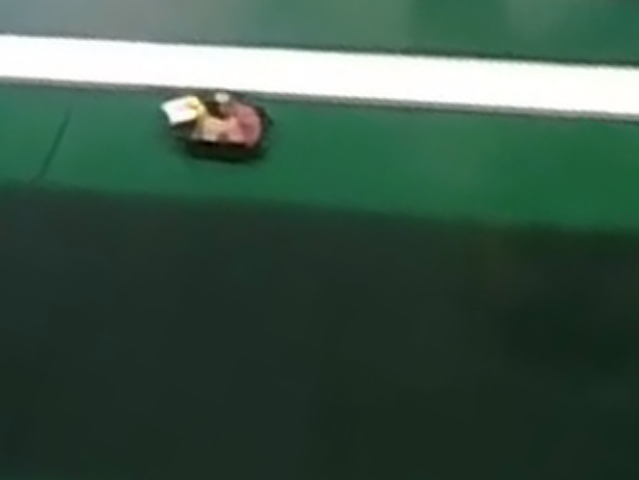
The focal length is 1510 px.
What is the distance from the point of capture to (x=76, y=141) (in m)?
0.806

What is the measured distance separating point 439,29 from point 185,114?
25.0 cm

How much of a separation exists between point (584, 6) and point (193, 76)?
0.265 metres

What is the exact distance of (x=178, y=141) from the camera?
81.1 cm

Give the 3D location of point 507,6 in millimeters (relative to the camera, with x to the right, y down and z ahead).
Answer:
(117, -148, 986)

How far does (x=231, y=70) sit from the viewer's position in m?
0.855

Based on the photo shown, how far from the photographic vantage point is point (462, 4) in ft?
3.259

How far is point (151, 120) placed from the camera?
0.806 metres

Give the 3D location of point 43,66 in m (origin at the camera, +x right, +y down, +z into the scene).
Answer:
(-0.156, -0.099, 0.849)

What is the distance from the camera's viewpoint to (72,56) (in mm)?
858

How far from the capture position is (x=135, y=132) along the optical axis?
80.7cm

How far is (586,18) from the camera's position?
968mm

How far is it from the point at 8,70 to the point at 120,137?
9.2 centimetres

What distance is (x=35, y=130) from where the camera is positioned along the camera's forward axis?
0.809m

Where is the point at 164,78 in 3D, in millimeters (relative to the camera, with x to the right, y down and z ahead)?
(-88, -92, 854)
